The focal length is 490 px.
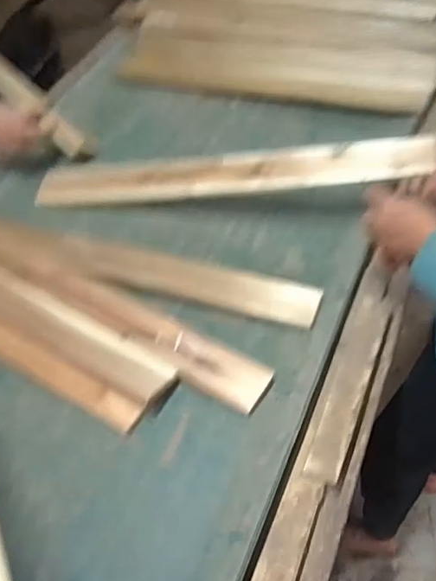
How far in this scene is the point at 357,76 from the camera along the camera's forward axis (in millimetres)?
1201

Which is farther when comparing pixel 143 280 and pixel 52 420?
pixel 143 280

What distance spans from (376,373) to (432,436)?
0.864 feet

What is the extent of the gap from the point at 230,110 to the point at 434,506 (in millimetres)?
1181

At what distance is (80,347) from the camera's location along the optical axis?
768 mm

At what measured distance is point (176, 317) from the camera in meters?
0.785

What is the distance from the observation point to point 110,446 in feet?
2.190

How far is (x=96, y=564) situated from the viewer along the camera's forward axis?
572mm

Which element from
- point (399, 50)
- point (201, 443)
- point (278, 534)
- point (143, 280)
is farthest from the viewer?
point (399, 50)

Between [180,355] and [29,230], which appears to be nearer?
[180,355]

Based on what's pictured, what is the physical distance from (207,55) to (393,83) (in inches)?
17.65

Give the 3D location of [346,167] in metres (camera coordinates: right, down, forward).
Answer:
(0.209, -0.190, 0.846)

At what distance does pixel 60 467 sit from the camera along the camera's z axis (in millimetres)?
657

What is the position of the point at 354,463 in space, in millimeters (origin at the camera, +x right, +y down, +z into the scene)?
(183, 235, 627)

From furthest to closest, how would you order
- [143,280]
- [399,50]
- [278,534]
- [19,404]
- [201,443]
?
[399,50] > [143,280] > [19,404] > [201,443] > [278,534]

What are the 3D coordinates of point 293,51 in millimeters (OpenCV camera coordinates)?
(180, -543, 1282)

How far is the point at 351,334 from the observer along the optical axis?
2.410 feet

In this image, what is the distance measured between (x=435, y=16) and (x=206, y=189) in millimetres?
761

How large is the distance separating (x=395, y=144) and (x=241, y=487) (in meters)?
0.594

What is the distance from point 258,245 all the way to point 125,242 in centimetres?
23.6

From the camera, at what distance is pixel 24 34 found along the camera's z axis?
220.4 cm

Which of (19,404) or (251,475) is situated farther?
(19,404)

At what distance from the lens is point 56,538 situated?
59.0 centimetres
